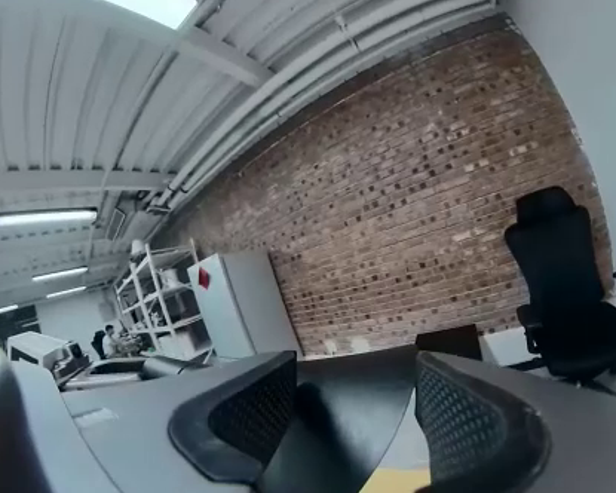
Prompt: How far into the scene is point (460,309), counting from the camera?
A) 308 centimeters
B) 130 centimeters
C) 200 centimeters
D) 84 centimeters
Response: B)

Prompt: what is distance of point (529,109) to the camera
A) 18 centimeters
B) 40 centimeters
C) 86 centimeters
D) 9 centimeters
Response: C)

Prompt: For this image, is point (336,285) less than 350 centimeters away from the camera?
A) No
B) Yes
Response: B)

